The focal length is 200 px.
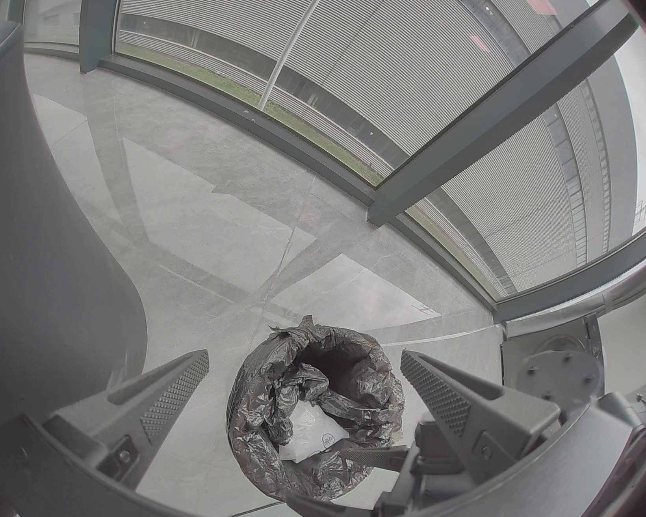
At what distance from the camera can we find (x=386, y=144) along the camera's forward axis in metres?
0.689

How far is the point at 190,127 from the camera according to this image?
0.511m

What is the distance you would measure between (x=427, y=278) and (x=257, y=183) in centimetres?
84.1

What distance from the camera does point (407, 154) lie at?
70.3 cm

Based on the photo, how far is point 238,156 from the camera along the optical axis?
58.0 cm

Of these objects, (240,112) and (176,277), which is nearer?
(176,277)

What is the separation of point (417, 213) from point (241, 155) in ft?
2.597

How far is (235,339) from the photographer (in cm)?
39.1

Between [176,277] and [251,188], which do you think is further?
[251,188]

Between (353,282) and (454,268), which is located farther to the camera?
(454,268)

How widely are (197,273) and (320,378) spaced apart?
331mm

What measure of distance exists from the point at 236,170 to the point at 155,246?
0.332 m

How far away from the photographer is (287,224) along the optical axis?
1.917 ft

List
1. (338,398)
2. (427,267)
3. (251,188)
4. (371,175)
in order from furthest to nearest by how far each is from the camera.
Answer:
(427,267)
(371,175)
(251,188)
(338,398)

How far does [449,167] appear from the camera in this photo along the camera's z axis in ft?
1.808

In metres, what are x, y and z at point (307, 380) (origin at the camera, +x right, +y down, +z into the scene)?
(-0.019, 0.163, 0.247)

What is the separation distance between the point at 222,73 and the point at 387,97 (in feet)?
1.948

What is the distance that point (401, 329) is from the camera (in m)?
0.691

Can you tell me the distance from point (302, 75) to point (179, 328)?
2.615ft

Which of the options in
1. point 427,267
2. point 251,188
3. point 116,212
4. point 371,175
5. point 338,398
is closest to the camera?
point 338,398

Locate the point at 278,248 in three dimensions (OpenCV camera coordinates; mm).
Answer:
(-118, -28, 538)

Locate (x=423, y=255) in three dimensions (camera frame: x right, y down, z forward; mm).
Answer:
(509, -15, 989)

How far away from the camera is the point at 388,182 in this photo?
786 millimetres
